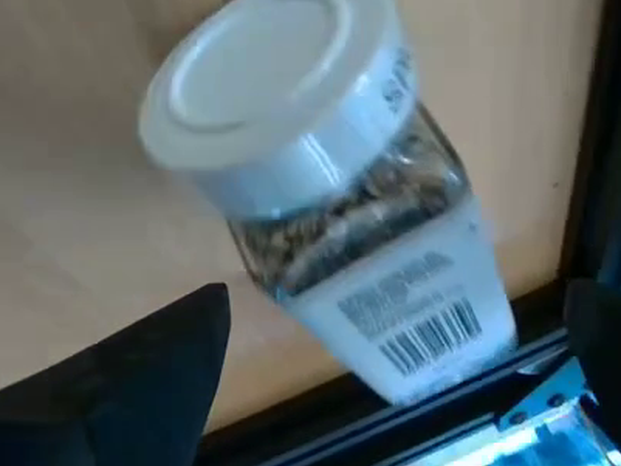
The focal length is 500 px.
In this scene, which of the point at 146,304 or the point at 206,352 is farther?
the point at 146,304

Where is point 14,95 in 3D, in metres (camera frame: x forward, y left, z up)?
(0.100, 0.056, 0.026)

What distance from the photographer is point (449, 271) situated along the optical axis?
0.10 meters

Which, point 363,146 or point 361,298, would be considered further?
point 361,298

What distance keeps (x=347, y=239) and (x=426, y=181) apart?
0.055ft

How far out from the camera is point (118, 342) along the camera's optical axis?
77 millimetres

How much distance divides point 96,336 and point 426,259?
10.4 cm

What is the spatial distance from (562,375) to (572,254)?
0.07 meters

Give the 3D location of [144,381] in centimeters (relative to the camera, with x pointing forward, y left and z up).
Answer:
(7.1, 2.3, -2.0)

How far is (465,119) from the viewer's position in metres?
0.14

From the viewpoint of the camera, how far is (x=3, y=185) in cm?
11.1

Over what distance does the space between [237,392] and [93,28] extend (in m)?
0.14

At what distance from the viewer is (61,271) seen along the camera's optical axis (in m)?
0.13

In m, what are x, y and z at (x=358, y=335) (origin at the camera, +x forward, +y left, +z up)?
(0.103, -0.010, -0.021)

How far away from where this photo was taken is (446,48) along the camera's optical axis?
0.393 feet

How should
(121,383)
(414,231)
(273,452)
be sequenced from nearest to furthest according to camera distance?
1. (121,383)
2. (414,231)
3. (273,452)

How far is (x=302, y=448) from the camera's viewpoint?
20.5 centimetres

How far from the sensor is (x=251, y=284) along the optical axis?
15.5cm

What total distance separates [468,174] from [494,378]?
11.3 centimetres

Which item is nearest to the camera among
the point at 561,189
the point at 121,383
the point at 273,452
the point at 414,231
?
the point at 121,383

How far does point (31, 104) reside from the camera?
10.2 centimetres

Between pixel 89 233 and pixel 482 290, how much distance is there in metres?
0.09

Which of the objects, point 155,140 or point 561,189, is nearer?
point 155,140
